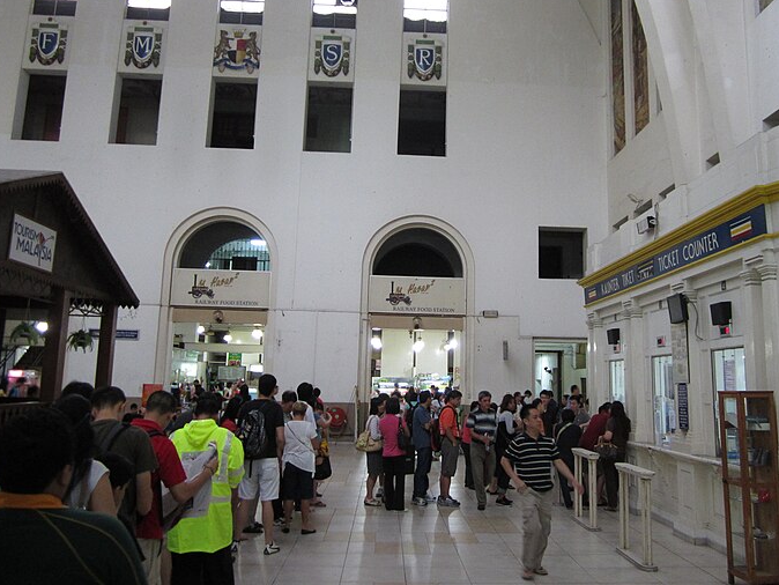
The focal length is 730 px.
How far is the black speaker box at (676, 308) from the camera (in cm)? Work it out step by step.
Edges: (677, 293), (677, 324)
Physical size ~ 37.2 cm
Apparent size = 324 - 293 = 31 px
Depth = focal length * physical size / apparent size = 730 * 37.2 / 31 = 876.0 cm
